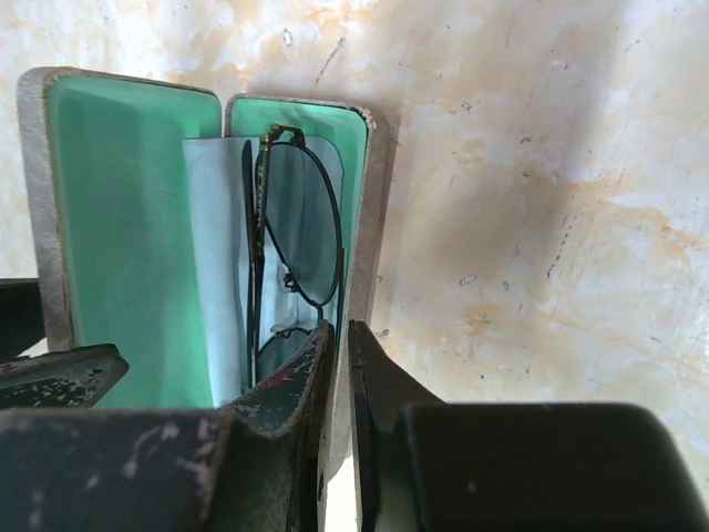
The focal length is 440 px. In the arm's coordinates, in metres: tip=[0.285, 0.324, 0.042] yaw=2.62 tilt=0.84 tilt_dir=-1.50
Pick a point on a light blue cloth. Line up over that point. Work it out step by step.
Light blue cloth: at (213, 255)
Where the gripper would land: (382, 307)
Gap right in the picture ~ -0.056 m
Gap up in the picture ~ 0.020 m
Picture right, in the arm's axes = (cos(yaw), sin(yaw)) = (cos(2.62), sin(2.62)) = (-0.867, 0.498)
Picture up, in the arm's axes = (-sin(yaw), cos(yaw)) = (-0.498, -0.867)
Move = gap right * picture right + gap up * picture up = -0.056 * (-0.867, 0.498) + 0.020 * (-0.498, -0.867) = (0.039, -0.045) m
New position = tip + move = (0.285, 0.324) + (0.039, -0.045) = (0.324, 0.279) m
Distance to move = sqrt(0.039**2 + (-0.045)**2) = 0.060 m
Lined up before moving (within 0.02 m)? 0.060 >= 0.02, so no
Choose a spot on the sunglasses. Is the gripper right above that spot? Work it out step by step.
Sunglasses: at (286, 238)
Where the gripper would land: (382, 307)
Gap right in the picture ~ -0.036 m
Gap up in the picture ~ 0.026 m
Picture right, in the arm's axes = (cos(yaw), sin(yaw)) = (cos(2.62), sin(2.62)) = (-0.867, 0.498)
Picture up, in the arm's axes = (-sin(yaw), cos(yaw)) = (-0.498, -0.867)
Move = gap right * picture right + gap up * picture up = -0.036 * (-0.867, 0.498) + 0.026 * (-0.498, -0.867) = (0.018, -0.040) m
New position = tip + move = (0.285, 0.324) + (0.018, -0.040) = (0.303, 0.284) m
Distance to move = sqrt(0.018**2 + (-0.040)**2) = 0.044 m
Lined up (within 0.02 m)? 0.044 >= 0.02, so no
